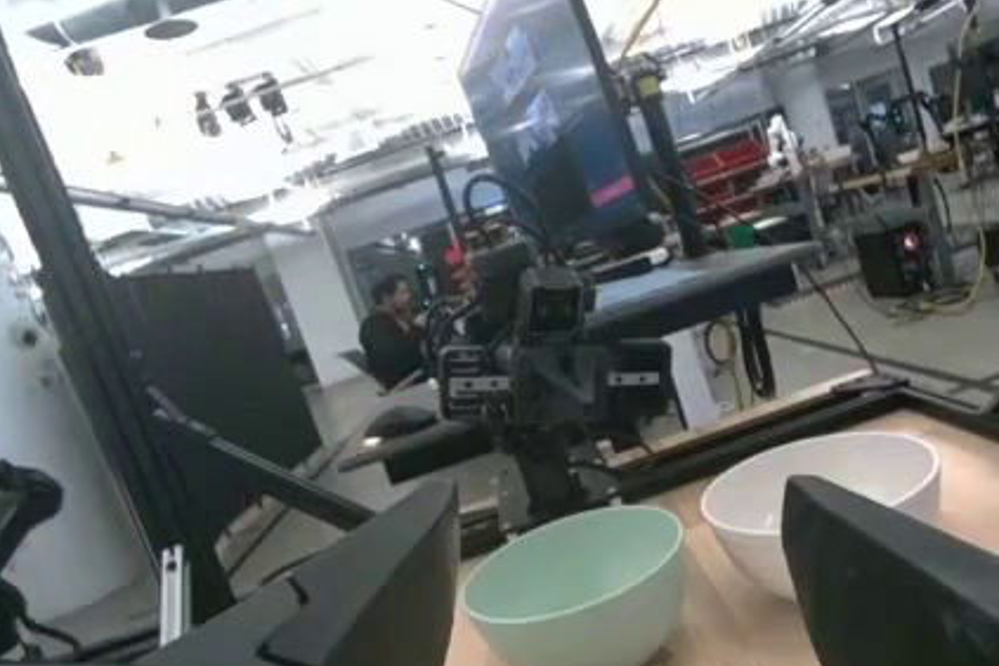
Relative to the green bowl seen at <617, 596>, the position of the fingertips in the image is higher.
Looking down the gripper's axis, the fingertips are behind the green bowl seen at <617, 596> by 27 cm.
